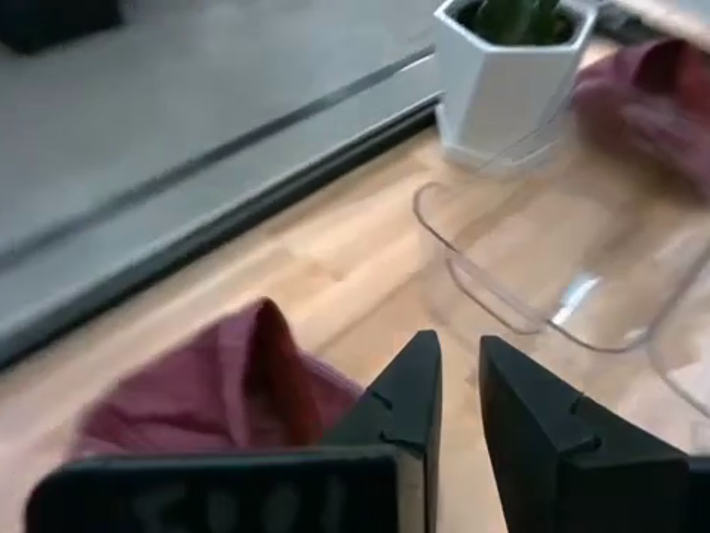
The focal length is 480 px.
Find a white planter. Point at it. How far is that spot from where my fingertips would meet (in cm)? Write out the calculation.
Where the fingertips would meet: pixel (465, 355), depth ≈ 11.0 cm
White planter: pixel (508, 82), depth ≈ 40.9 cm
Forward = object depth − fingertip depth = 40.9 − 11.0 = 29.9 cm
Right of the fingertips ≈ 6.4 cm
Down from the fingertips ≈ -18.1 cm
Total distance = √(forward² + right² + down²) = √(29.9² + 6.4² + (-18.1)²) = 35.5 cm
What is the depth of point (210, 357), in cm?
31.3
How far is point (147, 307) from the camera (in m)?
0.377
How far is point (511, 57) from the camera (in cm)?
38.6
